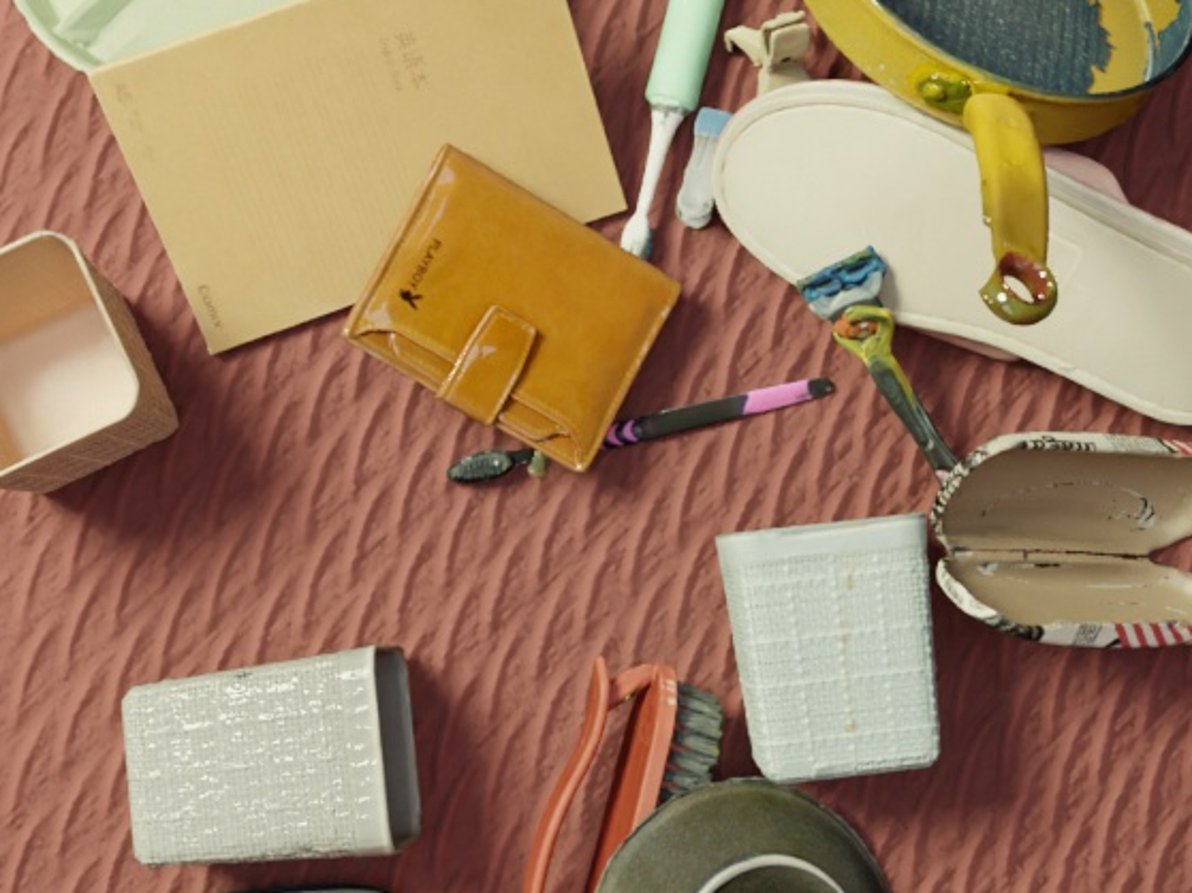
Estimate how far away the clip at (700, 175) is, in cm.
94.0
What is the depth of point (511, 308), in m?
0.88
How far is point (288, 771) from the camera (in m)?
0.83
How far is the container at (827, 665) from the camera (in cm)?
88.4
